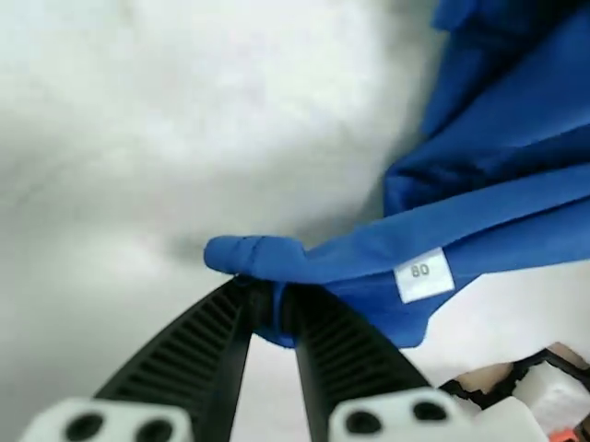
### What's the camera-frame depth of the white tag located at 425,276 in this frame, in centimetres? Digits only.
12.8

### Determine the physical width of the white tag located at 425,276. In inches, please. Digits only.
0.6

